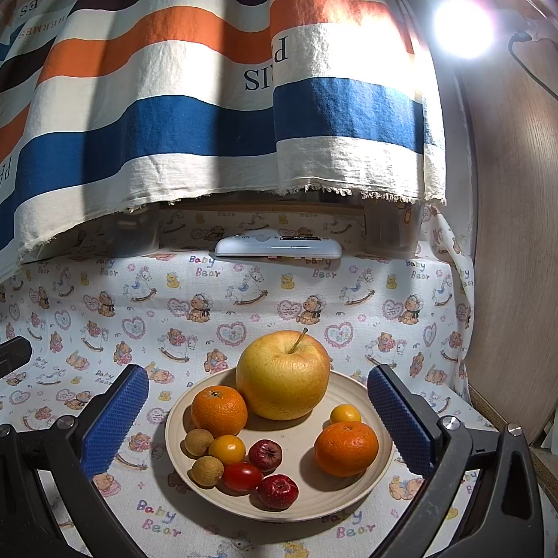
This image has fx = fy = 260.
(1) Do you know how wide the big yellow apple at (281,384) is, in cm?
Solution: 8.3 centimeters.
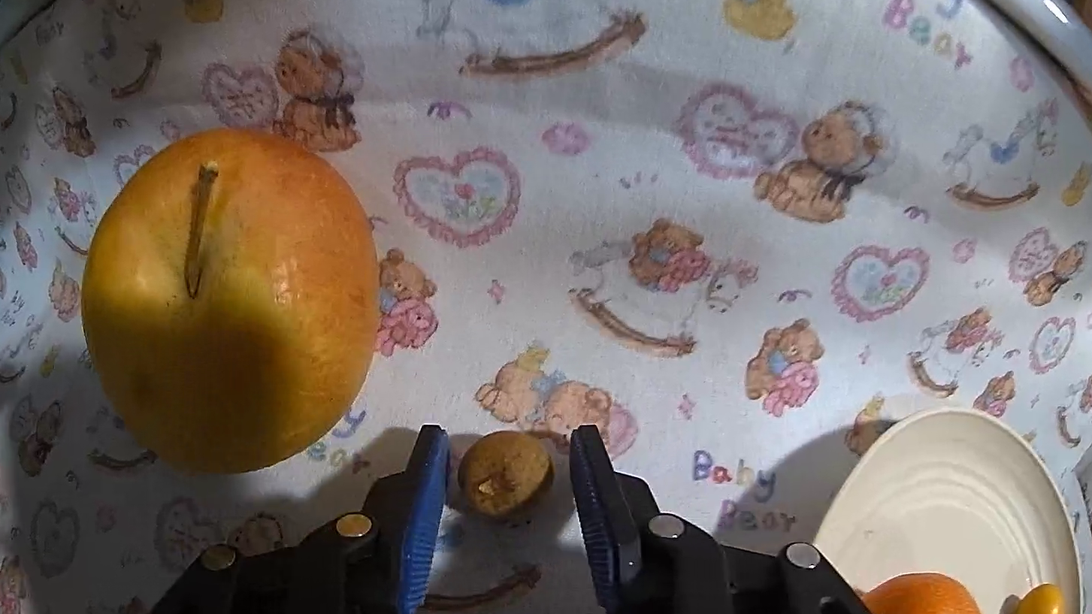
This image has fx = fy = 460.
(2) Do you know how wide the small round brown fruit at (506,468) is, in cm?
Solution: 2.3 centimeters.
